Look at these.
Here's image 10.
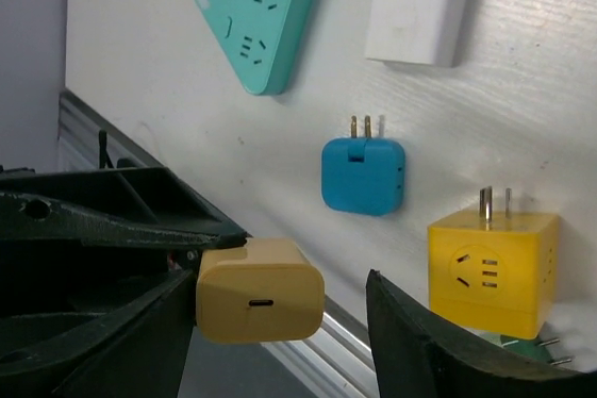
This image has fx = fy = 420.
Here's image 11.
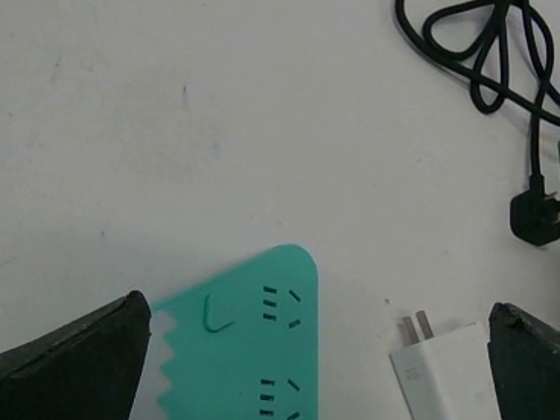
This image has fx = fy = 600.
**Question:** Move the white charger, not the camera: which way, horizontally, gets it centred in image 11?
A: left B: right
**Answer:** A

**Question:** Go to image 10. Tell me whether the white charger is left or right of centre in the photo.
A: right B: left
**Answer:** A

